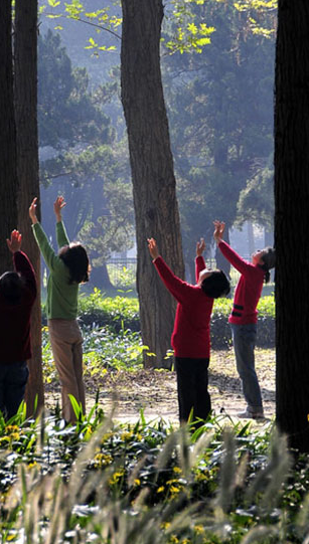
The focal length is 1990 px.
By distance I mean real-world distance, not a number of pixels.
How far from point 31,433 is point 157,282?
1908 centimetres

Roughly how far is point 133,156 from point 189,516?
2303cm

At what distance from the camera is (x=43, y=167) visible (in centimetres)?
7548

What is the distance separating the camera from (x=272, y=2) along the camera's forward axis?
143ft

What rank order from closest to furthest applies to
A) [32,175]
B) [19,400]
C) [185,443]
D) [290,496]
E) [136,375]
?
[185,443] → [290,496] → [19,400] → [32,175] → [136,375]

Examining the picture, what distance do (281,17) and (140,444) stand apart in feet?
8.95

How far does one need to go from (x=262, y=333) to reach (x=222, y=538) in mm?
39236

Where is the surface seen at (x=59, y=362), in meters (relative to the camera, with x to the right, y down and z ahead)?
(-0.81, 0.78, 17.13)

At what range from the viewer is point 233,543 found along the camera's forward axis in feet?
26.5

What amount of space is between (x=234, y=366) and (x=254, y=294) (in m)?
15.7

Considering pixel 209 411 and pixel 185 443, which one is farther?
pixel 209 411

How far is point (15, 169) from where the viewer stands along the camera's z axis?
1552 cm

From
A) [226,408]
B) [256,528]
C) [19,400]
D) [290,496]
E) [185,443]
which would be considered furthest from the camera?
[226,408]

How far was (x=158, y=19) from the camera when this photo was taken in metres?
29.8

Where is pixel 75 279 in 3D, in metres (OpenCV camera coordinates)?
(-0.65, 0.06, 16.54)

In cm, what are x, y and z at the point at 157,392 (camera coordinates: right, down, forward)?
(4, 158, 2612)

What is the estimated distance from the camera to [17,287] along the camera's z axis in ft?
44.9

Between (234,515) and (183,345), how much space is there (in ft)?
25.2

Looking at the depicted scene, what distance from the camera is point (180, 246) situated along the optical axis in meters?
30.0

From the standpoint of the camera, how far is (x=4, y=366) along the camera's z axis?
14.1 m

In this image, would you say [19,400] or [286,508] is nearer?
[286,508]

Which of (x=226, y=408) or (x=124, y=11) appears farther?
(x=124, y=11)

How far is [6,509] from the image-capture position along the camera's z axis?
804 centimetres
